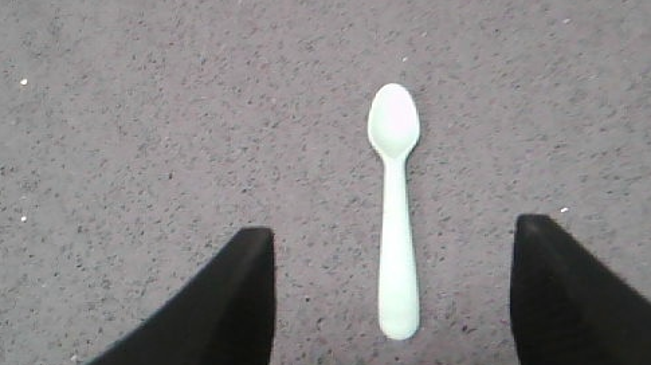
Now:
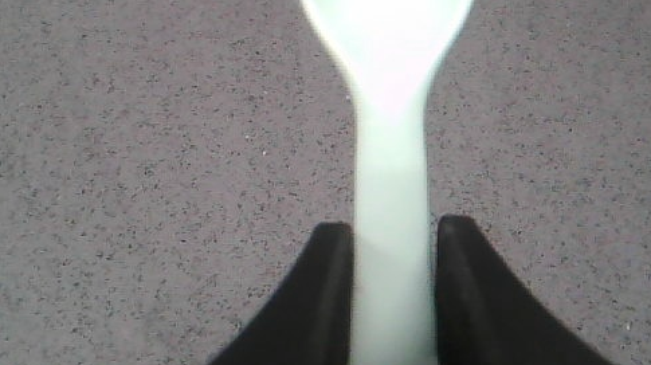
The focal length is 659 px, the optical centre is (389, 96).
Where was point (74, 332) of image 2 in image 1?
[243, 193]
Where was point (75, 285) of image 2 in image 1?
[243, 149]
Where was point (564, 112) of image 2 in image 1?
out of view
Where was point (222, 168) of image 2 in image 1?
[382, 47]
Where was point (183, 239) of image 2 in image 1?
[344, 114]
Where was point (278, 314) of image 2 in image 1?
on the gripper
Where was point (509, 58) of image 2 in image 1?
out of view
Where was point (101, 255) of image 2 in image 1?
[266, 124]
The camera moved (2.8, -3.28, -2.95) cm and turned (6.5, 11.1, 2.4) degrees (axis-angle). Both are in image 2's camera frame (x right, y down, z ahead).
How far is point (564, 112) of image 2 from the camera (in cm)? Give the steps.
In image 1: out of view, so can't triangulate
Depth: about 54.8 cm
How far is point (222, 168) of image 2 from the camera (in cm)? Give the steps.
In image 1: (382, 47)
Lens distortion: small
Corrected for the turn = (382, 47) rotated by (-6.5, -11.1, -2.4) degrees = (252, 125)
Shift in y = 125 - 168 = -43 px
Pixels from centre = 125 - 96 = 29 px
Depth = (focal length * move down - pixels from centre * move ahead) / shift = (659 * (-3.28) - 29 * (-2.95)) / (-43) = (-2161.52 - (-85.55)) / (-43) = -2075.97 / (-43) = 48.3 cm
